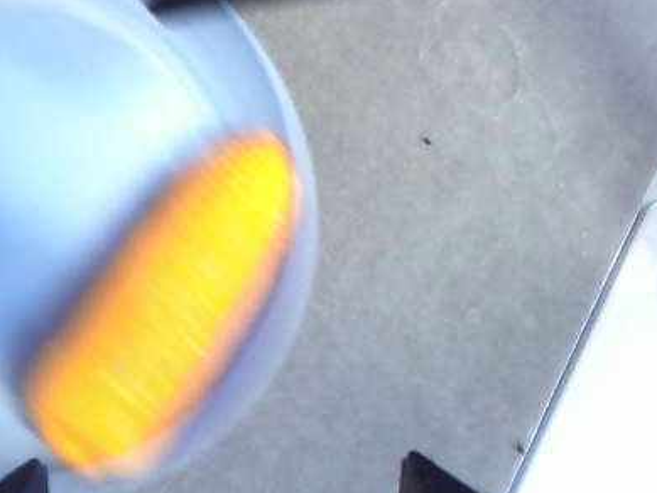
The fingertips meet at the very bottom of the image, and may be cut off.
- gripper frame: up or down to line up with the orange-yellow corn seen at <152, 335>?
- Down
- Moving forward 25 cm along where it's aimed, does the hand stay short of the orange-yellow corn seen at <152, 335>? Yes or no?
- No
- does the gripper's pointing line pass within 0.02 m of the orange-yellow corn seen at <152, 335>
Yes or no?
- No
